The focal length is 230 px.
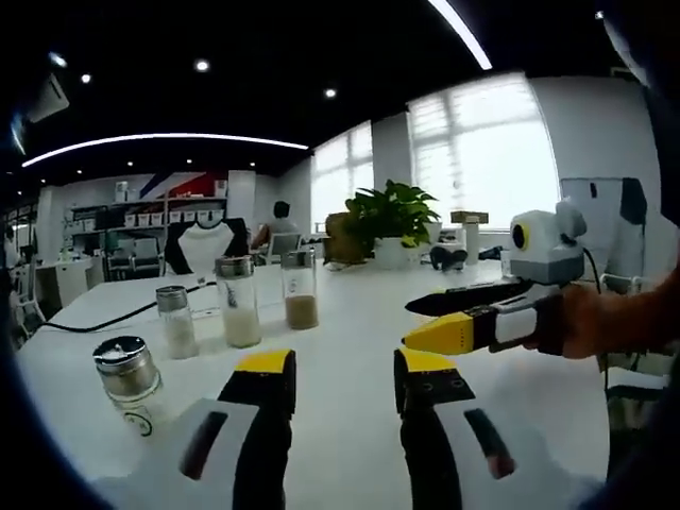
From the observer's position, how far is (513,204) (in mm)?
1719

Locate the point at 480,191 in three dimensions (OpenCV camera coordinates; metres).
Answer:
(1.450, -0.673, 2.048)

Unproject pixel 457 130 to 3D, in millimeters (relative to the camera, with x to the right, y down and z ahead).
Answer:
(1329, -1489, 2156)

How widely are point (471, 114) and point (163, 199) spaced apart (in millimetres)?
4430

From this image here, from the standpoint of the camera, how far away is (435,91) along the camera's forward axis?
226.9 centimetres

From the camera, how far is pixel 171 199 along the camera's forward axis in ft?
8.637

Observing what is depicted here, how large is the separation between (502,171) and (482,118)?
675mm

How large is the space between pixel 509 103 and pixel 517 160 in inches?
26.95

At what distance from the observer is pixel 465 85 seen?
6.106ft

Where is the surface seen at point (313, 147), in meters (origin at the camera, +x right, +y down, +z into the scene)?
(-0.730, -2.364, 4.529)

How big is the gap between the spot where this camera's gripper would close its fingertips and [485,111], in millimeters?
2795

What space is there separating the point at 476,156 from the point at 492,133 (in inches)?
13.84

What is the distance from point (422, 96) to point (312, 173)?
284.0 cm

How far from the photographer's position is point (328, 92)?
2.878 m

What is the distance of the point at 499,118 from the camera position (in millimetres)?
1640

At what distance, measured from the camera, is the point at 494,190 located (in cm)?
190.0

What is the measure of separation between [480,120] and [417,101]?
109.2cm

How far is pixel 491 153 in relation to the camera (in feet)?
6.082

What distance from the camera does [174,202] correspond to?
2713 millimetres
